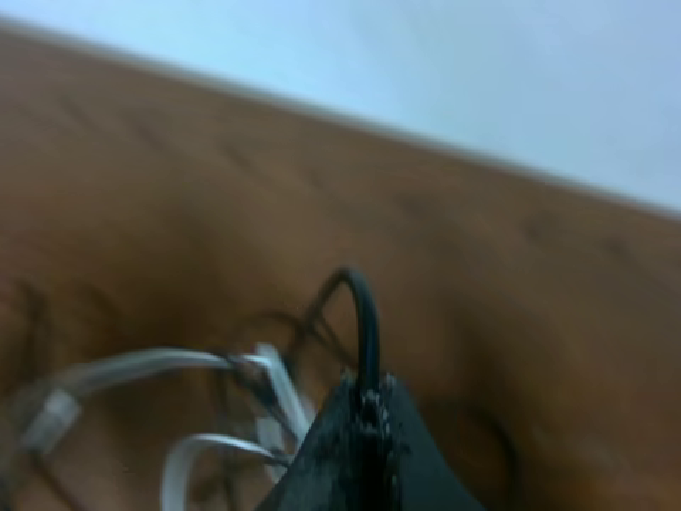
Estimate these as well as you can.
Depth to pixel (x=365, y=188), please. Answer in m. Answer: 0.504 metres
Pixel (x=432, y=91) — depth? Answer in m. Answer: 0.492 metres
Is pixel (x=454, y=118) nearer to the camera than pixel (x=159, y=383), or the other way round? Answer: pixel (x=159, y=383)
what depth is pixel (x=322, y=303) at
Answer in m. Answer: 0.418 metres
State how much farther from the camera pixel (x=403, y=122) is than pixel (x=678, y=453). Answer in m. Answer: 0.167 metres
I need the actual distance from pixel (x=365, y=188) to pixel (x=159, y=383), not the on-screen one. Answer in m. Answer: 0.280 metres
